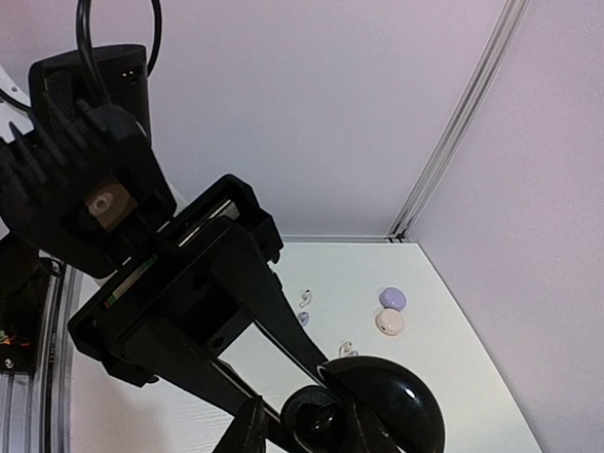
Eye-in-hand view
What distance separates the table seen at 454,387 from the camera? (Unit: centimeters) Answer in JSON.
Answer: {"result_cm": 50.7}
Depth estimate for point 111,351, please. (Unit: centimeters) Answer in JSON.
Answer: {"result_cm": 11.3}
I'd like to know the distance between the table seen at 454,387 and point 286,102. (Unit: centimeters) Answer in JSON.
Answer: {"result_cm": 55.0}
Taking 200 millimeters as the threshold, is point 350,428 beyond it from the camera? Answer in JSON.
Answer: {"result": false}
